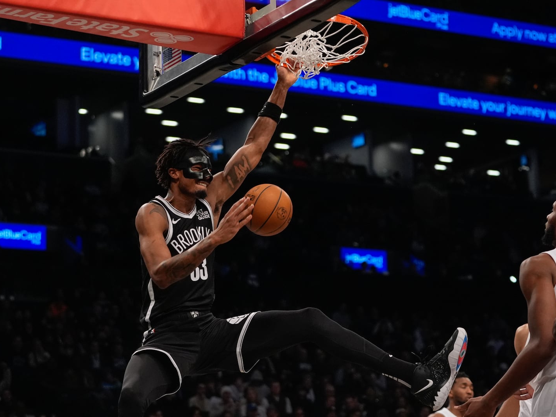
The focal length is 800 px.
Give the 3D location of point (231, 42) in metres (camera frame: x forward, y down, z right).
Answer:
(4.97, -1.03, -0.29)

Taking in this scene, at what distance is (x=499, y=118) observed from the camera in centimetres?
2128

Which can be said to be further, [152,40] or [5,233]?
[5,233]

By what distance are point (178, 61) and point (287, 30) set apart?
1167 mm

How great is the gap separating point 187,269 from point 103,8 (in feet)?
5.28

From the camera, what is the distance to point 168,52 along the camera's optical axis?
18.3ft

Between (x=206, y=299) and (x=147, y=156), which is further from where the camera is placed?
(x=147, y=156)

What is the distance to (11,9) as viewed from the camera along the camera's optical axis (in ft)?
14.8

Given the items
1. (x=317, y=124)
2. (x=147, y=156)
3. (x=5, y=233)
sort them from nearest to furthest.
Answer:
(x=5, y=233) → (x=147, y=156) → (x=317, y=124)

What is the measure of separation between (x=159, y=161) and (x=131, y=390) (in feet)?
5.09

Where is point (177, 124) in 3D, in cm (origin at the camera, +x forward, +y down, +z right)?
(2596, -272, -327)

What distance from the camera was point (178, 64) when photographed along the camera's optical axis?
5403 mm

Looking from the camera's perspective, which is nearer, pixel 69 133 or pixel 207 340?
pixel 207 340

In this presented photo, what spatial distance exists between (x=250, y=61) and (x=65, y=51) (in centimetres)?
1352

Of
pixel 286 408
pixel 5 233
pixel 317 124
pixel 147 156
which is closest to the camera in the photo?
pixel 286 408

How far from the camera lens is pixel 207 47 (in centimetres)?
503

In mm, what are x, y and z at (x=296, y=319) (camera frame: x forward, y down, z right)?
(4788, 668, 110)

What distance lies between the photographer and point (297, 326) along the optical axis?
4.77 meters

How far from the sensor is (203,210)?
16.9 feet

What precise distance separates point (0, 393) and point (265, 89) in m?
9.45

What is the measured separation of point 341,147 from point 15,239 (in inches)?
536

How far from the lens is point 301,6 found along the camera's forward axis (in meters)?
4.47

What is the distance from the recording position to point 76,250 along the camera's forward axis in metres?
17.7
